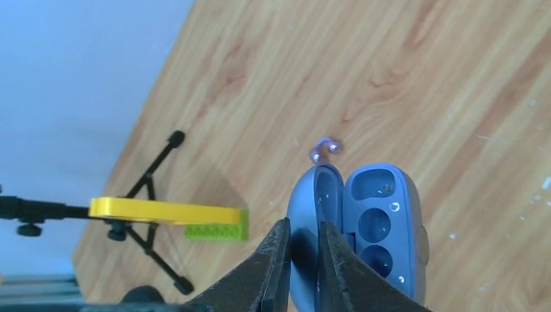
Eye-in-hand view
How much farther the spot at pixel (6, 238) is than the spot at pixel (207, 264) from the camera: 17.8 centimetres.
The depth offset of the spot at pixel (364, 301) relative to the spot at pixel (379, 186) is -8.4 centimetres.
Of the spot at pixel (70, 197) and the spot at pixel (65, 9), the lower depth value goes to the spot at pixel (65, 9).
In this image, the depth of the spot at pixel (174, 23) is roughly 59.0 centimetres.
